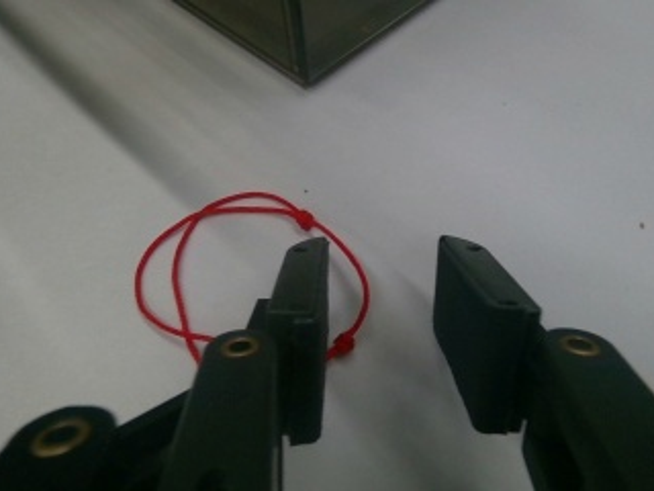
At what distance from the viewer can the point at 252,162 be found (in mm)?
139

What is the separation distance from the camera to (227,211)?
131mm

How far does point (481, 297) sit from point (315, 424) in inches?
1.34

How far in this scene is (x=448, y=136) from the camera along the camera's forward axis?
140mm

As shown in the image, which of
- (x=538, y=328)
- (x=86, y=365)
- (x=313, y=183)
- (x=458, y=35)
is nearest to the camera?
(x=538, y=328)

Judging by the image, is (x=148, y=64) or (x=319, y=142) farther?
(x=148, y=64)

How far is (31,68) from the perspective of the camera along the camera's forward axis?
16.9cm

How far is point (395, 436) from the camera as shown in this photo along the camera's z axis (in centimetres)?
9.8

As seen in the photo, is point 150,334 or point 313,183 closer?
point 150,334

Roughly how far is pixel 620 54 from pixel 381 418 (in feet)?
0.498

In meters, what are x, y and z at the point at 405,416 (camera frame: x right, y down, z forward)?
(0.018, 0.039, 0.100)

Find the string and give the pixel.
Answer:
(174, 271)

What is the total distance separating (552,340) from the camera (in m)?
0.065

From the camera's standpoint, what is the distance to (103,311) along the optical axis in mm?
117

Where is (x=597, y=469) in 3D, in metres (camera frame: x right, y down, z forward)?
(0.029, 0.024, 0.047)

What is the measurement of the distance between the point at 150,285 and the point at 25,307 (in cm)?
3.3

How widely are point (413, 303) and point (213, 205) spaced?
0.064 m

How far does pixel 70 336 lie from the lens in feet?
0.376
